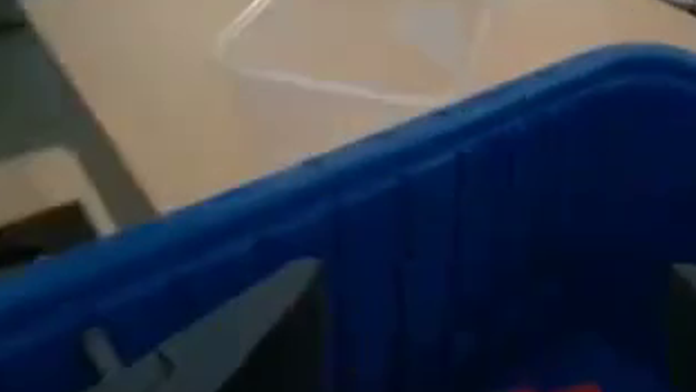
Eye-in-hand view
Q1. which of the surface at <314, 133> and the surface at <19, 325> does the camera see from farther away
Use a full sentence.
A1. From the camera's viewpoint, the farther of the surface at <314, 133> and the surface at <19, 325> is the surface at <314, 133>.

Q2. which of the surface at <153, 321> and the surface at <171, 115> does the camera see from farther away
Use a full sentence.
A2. From the camera's viewpoint, the farther of the surface at <153, 321> and the surface at <171, 115> is the surface at <171, 115>.

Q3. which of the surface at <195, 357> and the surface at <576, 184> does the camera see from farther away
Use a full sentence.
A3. From the camera's viewpoint, the farther of the surface at <195, 357> and the surface at <576, 184> is the surface at <576, 184>.

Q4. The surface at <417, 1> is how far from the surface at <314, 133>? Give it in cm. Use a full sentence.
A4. The estimated distance from the surface at <417, 1> to the surface at <314, 133> is 32.7 cm.

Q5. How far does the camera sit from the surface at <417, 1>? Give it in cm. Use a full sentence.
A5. The surface at <417, 1> appears at a camera distance of 79.6 cm.

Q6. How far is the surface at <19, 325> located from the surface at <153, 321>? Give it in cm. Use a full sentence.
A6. The actual distance between the surface at <19, 325> and the surface at <153, 321> is close to 4.1 cm.

